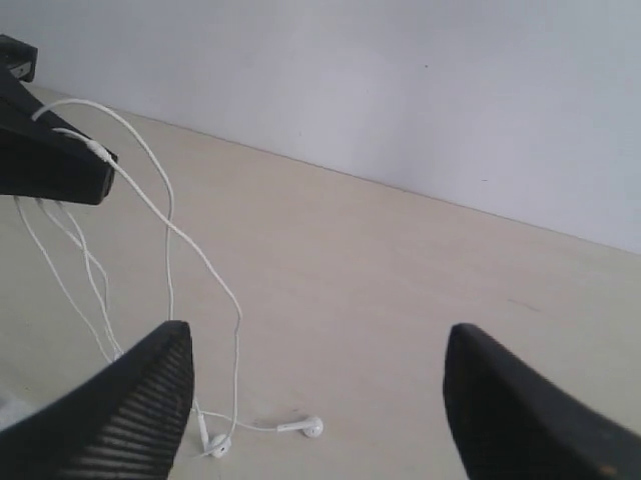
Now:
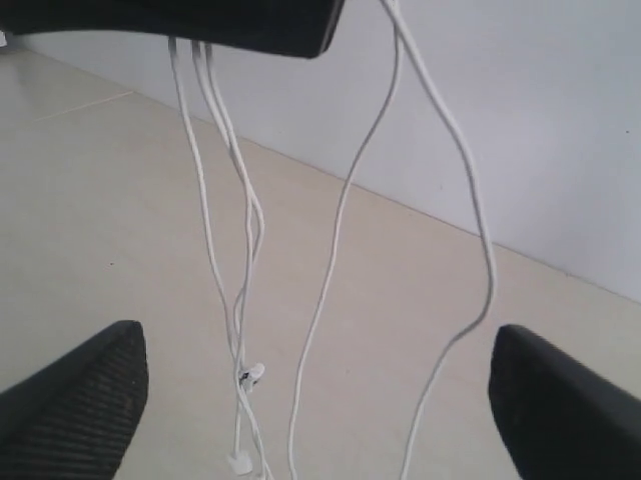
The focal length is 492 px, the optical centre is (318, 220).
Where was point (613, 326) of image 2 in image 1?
[438, 224]
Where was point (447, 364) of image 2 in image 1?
[310, 269]
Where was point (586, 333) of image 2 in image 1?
[418, 232]
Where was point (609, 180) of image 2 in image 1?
[422, 109]
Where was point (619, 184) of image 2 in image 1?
[429, 112]
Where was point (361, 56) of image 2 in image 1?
[215, 21]
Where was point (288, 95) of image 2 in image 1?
[157, 63]
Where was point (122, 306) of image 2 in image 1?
[18, 265]
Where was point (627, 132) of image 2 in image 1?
[427, 69]
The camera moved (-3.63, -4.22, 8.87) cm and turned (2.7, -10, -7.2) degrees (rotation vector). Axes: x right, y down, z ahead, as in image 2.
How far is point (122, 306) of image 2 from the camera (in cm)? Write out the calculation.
Same point in image 1: (18, 265)
Lens distortion: small
With the camera's turn undone = (18, 265) rotated by (-2.7, 10, 7.2) degrees = (120, 254)
Parallax in y = 254 - 306 = -52 px
Pixels from centre = 254 - 220 = 34 px
Depth = (focal length · move down - pixels from centre · move ahead) / parallax = (492 · (-4.22) - 34 · 8.87) / (-52) = (-2076.24 - 301.58) / (-52) = -2377.82 / (-52) = 45.7 cm
